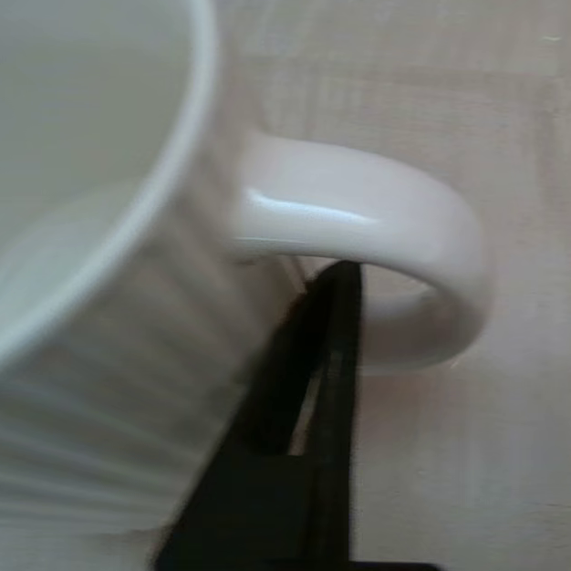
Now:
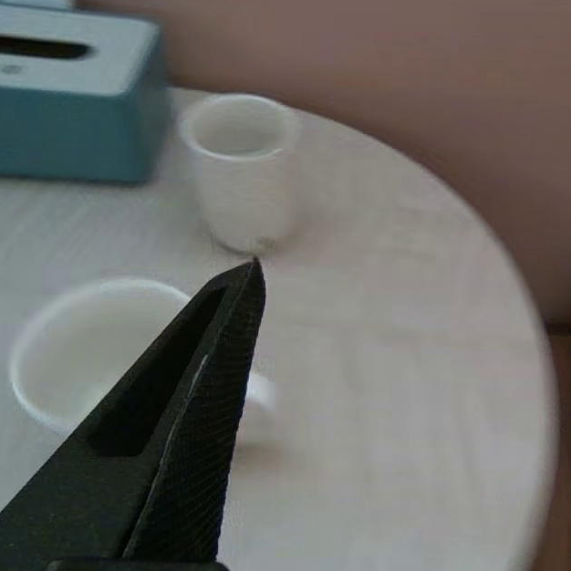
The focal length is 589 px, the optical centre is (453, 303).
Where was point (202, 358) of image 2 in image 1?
on the gripper
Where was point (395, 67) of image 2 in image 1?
out of view
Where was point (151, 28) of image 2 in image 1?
out of view
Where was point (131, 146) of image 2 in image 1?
out of view
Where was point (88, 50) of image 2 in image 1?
out of view
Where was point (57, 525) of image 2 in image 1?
on the gripper
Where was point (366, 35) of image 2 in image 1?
out of view
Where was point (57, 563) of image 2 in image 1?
on the gripper
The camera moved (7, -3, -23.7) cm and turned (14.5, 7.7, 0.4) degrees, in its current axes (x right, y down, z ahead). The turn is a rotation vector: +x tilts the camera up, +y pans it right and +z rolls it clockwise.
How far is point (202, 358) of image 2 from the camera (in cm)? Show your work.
In image 1: it moves with the camera, so can't triangulate
Depth by eye ≈ 8.9 cm
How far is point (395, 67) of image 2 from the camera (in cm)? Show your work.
In image 1: out of view, so can't triangulate
Depth by eye ≈ 57.7 cm
